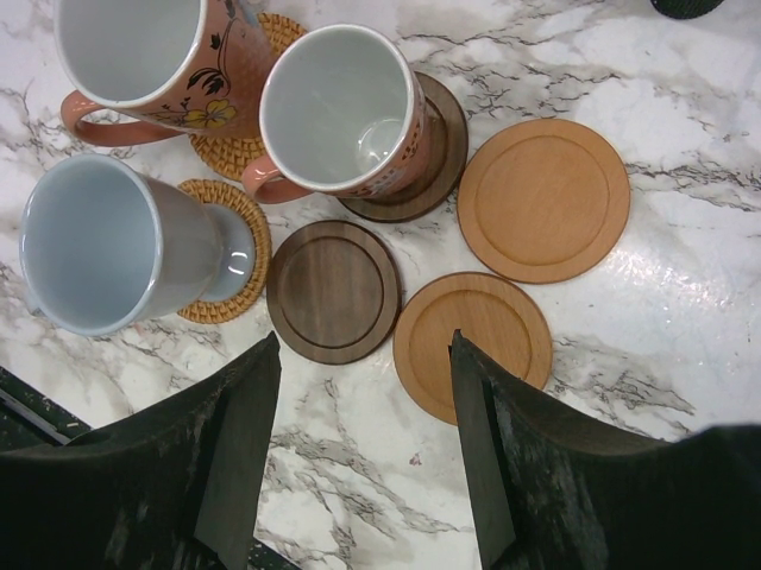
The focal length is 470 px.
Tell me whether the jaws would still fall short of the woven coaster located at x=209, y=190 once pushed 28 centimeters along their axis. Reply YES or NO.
NO
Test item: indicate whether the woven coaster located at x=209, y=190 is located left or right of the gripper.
left
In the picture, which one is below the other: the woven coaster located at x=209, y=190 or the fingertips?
the fingertips
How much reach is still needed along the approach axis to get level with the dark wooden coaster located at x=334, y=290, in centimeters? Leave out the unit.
10.5
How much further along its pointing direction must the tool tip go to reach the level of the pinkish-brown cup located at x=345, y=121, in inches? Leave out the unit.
6.0
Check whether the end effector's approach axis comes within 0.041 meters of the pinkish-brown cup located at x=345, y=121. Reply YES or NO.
YES
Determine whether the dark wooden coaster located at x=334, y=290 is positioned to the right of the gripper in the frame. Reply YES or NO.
NO
